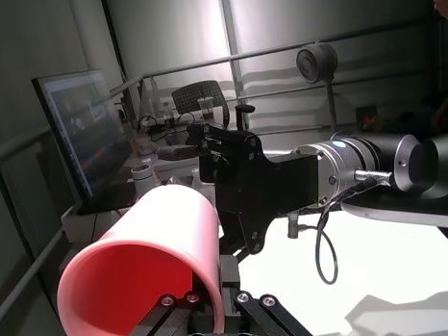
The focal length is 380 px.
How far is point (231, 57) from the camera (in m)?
3.144
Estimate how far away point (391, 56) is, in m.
2.917
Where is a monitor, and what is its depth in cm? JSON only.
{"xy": [75, 100], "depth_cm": 112.9}
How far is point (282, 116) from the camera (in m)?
3.260
